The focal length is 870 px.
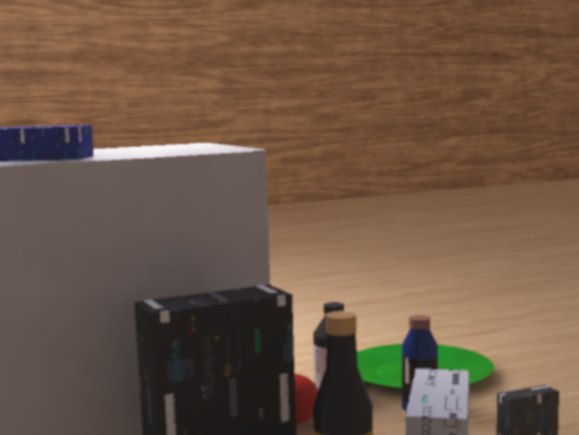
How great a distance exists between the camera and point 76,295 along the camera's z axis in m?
0.99

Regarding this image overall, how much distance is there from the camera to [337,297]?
1940mm

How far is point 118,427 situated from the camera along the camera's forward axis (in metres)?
1.02

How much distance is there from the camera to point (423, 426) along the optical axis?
0.96 m

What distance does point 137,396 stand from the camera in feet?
3.38

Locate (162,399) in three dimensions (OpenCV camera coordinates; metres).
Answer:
(-0.132, 0.188, 0.895)

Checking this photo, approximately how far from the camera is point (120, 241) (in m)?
1.00

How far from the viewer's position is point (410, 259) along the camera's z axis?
2357 millimetres

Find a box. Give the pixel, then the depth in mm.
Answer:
[437,433], 958 mm

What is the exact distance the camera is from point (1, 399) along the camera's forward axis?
0.96 metres
